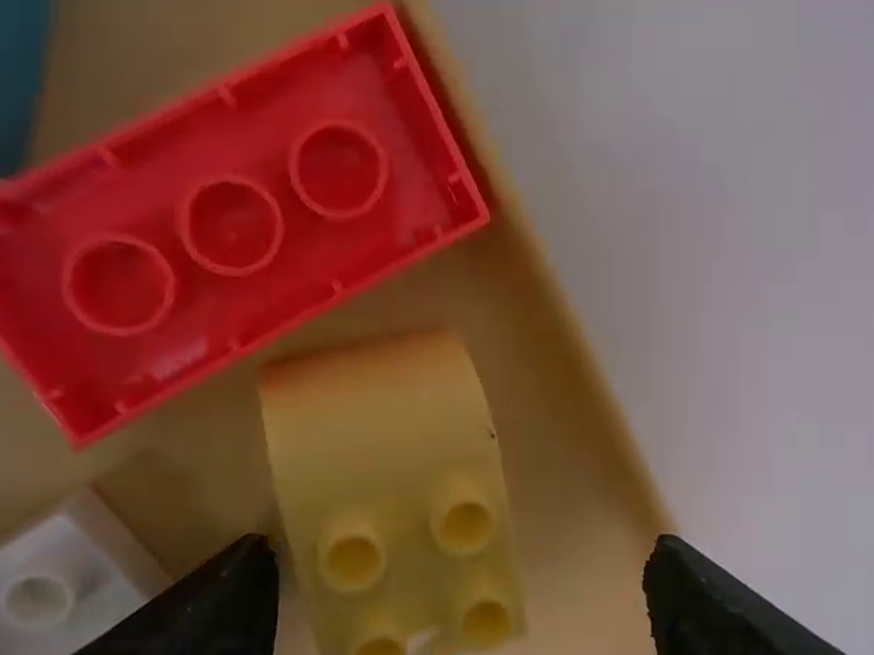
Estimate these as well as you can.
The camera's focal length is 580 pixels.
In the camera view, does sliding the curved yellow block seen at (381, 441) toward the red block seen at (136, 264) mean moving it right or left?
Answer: left
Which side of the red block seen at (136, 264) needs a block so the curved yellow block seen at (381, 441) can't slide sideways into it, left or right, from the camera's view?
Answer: right
